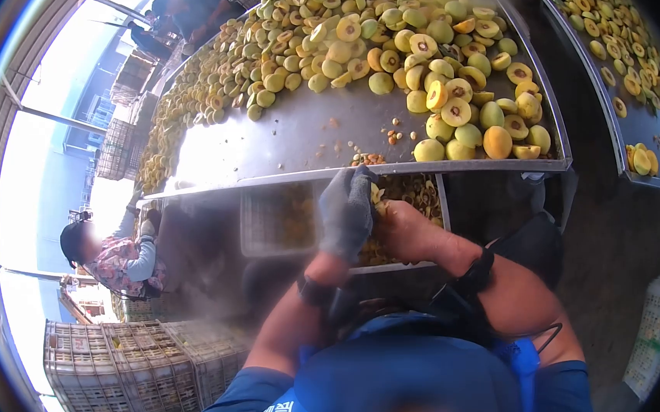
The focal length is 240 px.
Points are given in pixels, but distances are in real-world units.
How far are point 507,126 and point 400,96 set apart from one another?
0.859 ft

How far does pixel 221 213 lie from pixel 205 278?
23.90 inches

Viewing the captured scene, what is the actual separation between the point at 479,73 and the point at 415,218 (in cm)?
36.1

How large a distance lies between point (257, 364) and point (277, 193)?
0.822m

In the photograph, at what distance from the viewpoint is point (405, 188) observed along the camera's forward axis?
0.712m

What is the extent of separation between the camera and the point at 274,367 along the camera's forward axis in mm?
268

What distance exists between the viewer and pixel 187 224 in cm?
138.2

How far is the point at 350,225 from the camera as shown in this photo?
0.309 m

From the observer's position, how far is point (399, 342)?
0.281 meters

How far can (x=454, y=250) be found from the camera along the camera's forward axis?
0.279 metres

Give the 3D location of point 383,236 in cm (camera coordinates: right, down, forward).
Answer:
(7.4, 4.3, 32.2)

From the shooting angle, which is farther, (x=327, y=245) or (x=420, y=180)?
(x=420, y=180)

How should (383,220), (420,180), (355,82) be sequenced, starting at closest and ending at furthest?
1. (383,220)
2. (355,82)
3. (420,180)

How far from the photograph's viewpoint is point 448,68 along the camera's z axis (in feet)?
1.279

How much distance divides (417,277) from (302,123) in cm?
49.2

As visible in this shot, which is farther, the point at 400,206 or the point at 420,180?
the point at 420,180

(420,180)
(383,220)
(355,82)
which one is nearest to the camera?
(383,220)

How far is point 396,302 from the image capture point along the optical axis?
458 mm

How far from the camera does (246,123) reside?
0.743m

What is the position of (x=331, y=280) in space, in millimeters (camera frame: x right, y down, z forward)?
(1, 102, 318)

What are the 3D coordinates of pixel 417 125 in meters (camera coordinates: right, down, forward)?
(0.188, -0.177, 0.472)

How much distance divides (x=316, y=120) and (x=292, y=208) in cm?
55.6
